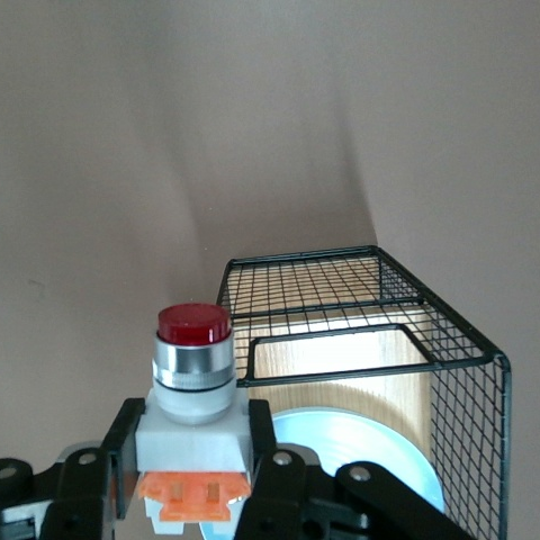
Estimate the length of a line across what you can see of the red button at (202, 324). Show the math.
Real size ≈ 2.3 cm
Edge pixels: (159, 324), (230, 324)
Size in pixels = 230 - 159 = 71 px
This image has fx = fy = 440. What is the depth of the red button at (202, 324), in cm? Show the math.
Depth = focal length * real size / size in pixels = 440 * 2.3 / 71 = 14.3 cm
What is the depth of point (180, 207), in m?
0.455
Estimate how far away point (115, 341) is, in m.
0.502
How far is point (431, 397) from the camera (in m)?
0.324
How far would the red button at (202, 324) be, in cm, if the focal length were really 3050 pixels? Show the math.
Depth = focal length * real size / size in pixels = 3050 * 2.3 / 71 = 98.8 cm
